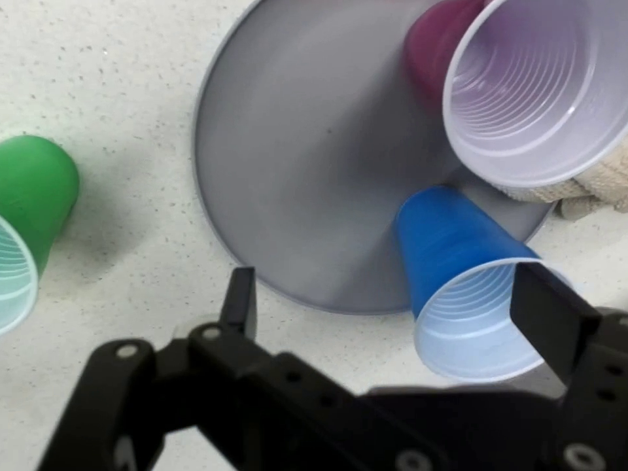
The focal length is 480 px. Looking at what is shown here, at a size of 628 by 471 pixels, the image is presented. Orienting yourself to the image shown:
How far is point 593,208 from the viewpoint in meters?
0.353

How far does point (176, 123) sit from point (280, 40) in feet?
0.288

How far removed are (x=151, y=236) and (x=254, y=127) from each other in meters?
0.117

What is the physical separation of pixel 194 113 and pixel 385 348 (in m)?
0.267

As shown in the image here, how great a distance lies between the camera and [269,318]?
407 mm

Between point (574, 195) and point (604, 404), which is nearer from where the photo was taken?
point (604, 404)

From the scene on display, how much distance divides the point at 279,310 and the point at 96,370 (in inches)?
12.17

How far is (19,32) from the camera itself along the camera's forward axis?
280 mm

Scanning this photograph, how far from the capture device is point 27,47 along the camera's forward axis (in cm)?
28.4

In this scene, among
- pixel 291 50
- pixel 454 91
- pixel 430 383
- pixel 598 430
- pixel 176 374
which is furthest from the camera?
pixel 430 383

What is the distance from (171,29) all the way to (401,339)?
1.019 feet

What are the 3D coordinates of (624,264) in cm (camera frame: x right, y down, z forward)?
(26.1, 2.4, 41.4)

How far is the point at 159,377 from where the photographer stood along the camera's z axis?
107 millimetres

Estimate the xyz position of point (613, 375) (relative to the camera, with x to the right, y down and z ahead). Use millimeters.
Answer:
(55, 26, 90)

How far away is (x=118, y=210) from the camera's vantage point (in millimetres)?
343

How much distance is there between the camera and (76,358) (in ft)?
1.338

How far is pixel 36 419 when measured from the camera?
0.440 m

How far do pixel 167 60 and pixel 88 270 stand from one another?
0.575ft

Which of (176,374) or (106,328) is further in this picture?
(106,328)

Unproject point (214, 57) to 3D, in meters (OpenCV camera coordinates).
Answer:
(-0.060, -0.107, 0.282)

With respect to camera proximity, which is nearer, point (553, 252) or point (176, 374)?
point (176, 374)

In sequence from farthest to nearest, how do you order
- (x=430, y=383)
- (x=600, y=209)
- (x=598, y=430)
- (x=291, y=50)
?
(x=430, y=383), (x=600, y=209), (x=291, y=50), (x=598, y=430)

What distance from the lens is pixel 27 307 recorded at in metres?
0.237
